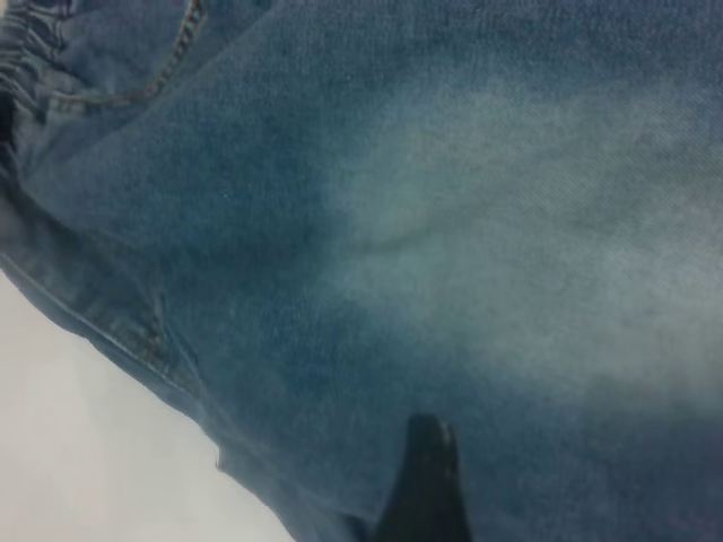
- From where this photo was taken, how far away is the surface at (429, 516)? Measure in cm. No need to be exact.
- Roughly 9 cm
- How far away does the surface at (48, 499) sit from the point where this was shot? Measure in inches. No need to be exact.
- Roughly 15 in
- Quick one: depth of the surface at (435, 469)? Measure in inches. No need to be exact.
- Roughly 4 in
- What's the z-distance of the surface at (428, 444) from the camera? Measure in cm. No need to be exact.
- Roughly 11 cm
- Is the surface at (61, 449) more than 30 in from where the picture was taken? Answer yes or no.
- No
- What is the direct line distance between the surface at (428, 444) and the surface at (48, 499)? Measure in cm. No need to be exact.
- Roughly 34 cm
